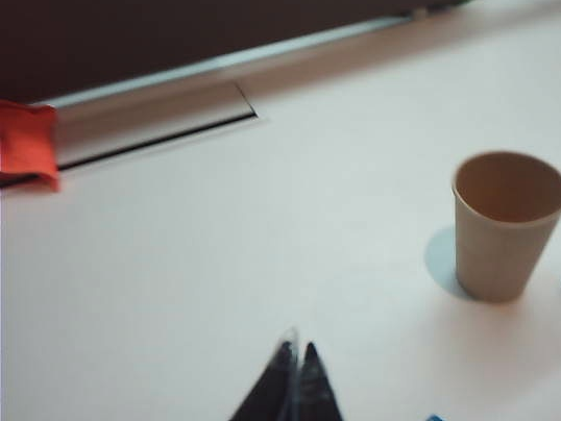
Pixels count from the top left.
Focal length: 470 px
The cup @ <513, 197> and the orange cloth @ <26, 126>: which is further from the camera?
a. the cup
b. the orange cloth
b. the orange cloth
